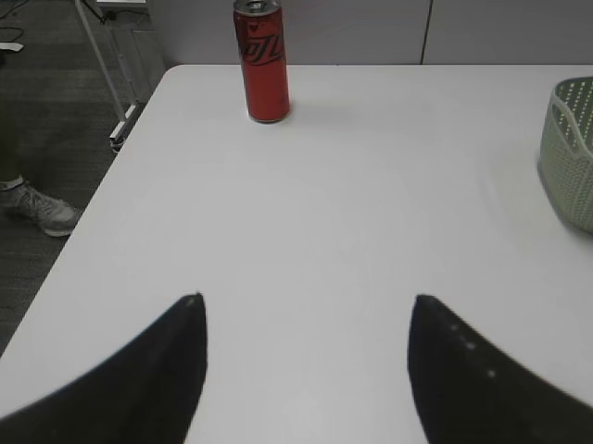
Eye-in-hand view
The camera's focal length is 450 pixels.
Give the pixel coordinates of a red drink can.
=> (261, 60)
Let me check the distance from the spot at pixel (563, 98) to the spot at pixel (492, 187). Report lengths in centimetres. Round it. Reply in plain English.
=> A string stretched from the spot at pixel (563, 98) to the spot at pixel (492, 187) would measure 11 centimetres.
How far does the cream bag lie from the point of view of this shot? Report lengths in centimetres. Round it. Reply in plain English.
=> I can't tell, because I don't see any cream bag.
